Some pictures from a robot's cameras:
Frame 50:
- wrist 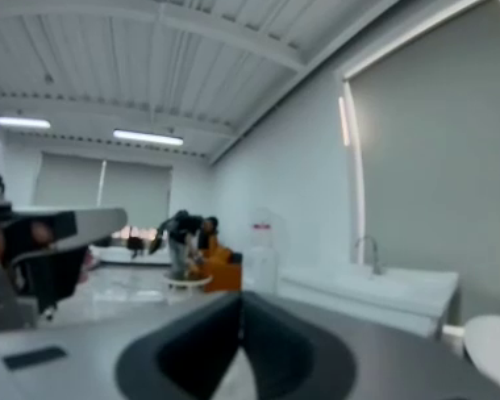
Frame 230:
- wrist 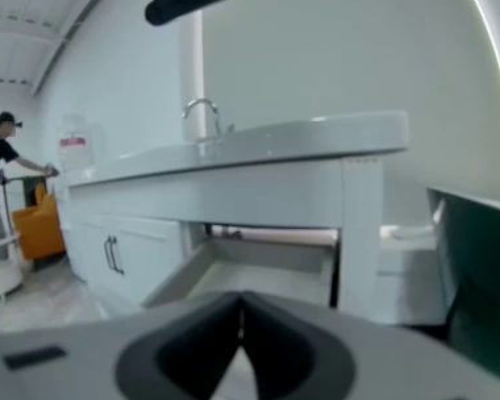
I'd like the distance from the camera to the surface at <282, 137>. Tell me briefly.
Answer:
The depth is 0.26 meters.
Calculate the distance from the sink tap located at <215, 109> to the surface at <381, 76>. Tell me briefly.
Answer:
Best guess: 0.71 meters.
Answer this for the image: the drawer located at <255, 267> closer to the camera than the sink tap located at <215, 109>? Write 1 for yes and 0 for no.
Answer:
1
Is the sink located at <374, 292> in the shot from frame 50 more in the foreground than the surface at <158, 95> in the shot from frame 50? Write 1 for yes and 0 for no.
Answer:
1
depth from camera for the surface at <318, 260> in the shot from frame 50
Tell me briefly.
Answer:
About 1.71 meters from the camera.
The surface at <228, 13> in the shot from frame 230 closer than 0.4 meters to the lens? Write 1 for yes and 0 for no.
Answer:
0
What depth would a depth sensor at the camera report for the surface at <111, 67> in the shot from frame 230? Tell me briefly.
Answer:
Around 1.14 meters.
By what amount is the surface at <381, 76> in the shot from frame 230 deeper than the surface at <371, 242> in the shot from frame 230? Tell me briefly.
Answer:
Estimated 0.43 meters.
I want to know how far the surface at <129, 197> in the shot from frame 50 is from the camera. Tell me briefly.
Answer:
I'd estimate 4.34 meters.
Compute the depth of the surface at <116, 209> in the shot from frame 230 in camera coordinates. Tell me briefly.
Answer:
That's 0.47 meters.
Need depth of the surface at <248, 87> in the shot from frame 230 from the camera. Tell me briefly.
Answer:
Looks like 0.91 meters.
